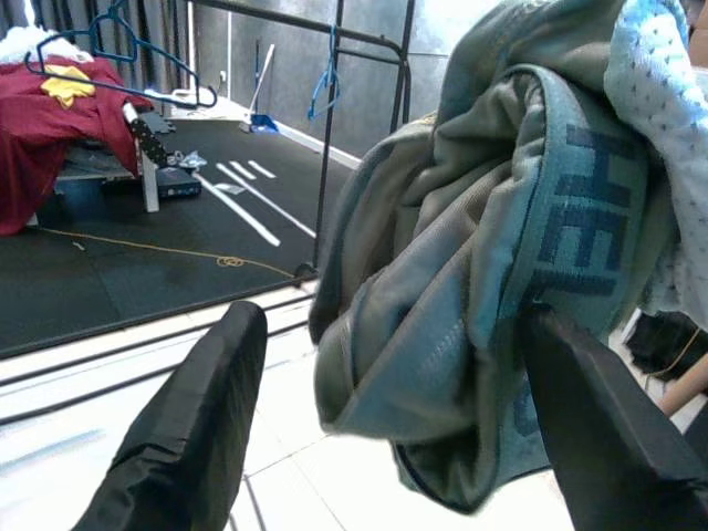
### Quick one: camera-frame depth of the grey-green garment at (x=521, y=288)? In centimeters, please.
approx. 10.6cm

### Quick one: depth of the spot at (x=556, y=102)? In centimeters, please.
approx. 10.9cm

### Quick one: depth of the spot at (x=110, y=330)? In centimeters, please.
approx. 111.7cm

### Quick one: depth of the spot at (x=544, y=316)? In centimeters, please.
approx. 9.1cm

